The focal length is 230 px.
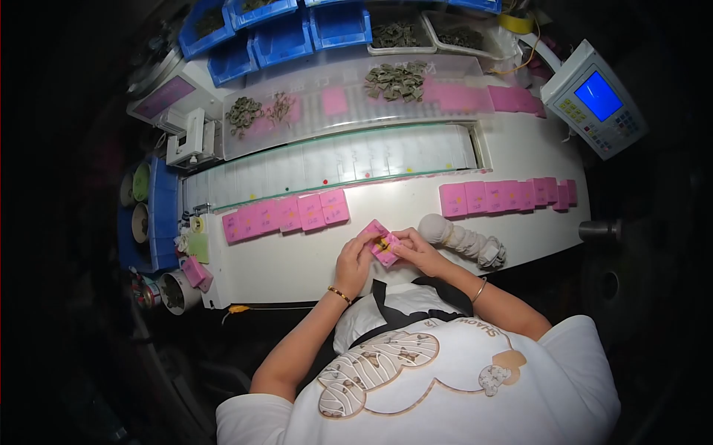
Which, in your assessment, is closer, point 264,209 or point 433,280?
point 433,280

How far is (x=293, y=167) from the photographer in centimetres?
51.5

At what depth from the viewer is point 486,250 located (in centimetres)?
44.7

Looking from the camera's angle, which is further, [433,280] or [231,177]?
[231,177]

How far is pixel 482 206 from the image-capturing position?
1.542 ft

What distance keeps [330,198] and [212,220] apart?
343 mm

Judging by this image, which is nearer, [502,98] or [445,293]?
[445,293]

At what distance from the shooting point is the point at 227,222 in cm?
50.3

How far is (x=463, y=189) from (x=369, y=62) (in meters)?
0.355

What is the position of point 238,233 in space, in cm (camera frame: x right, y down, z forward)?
(-29.7, 2.6, 50.2)

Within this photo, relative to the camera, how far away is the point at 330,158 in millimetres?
510

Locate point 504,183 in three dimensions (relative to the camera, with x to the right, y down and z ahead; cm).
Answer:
(35.1, -9.5, 46.5)

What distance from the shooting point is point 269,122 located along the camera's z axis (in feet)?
1.390

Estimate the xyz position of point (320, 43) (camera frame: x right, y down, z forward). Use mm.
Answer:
(-82, -376, 363)

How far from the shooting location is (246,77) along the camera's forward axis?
52.9 centimetres

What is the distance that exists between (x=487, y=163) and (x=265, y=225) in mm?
580

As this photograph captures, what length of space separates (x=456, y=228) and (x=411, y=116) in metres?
0.295

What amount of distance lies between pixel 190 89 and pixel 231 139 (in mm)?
187

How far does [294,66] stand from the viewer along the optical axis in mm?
524

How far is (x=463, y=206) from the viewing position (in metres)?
0.469

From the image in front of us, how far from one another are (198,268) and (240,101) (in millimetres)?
417

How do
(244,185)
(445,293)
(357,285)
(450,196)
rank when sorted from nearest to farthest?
(445,293)
(357,285)
(450,196)
(244,185)

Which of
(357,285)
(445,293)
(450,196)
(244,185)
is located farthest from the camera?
(244,185)
